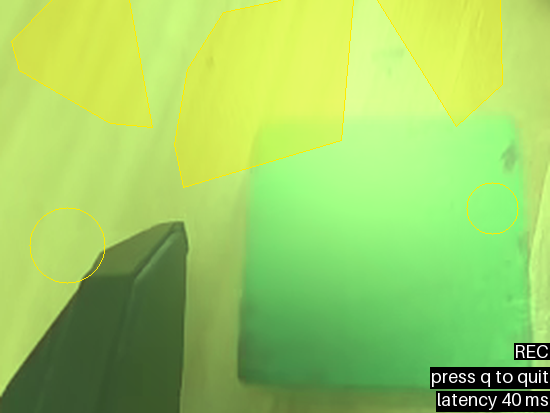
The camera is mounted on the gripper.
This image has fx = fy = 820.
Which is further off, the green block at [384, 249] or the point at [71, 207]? point at [71, 207]
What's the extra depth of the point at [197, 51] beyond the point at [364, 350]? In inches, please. 2.4
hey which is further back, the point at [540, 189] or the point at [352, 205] point at [540, 189]
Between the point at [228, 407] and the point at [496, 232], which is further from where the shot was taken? point at [228, 407]
